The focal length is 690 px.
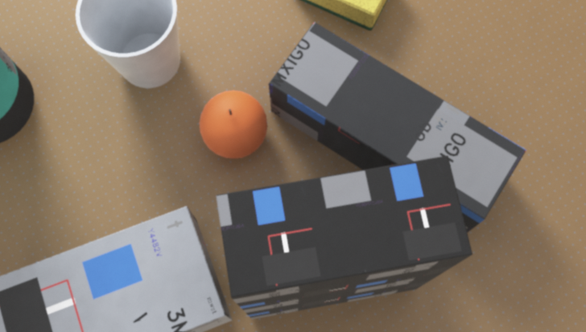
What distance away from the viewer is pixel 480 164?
1.890ft

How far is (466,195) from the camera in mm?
569

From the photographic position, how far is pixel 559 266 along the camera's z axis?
623 mm

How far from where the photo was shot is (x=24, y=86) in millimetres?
646

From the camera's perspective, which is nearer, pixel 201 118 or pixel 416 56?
pixel 201 118

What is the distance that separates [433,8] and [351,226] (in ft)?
1.153

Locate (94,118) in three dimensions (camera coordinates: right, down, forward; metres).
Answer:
(-0.191, -0.046, 0.664)

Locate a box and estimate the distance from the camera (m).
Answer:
[341,236], 0.422 m

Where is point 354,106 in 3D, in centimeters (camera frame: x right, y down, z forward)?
(5.3, -5.1, 59.1)

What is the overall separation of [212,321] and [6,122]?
27.0 cm

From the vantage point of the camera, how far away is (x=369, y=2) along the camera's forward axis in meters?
0.658

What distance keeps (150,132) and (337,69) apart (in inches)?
7.55

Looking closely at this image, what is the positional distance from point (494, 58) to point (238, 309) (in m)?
0.347

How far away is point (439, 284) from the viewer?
2.031ft

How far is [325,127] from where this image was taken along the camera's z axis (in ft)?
1.991

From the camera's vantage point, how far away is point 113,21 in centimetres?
64.4
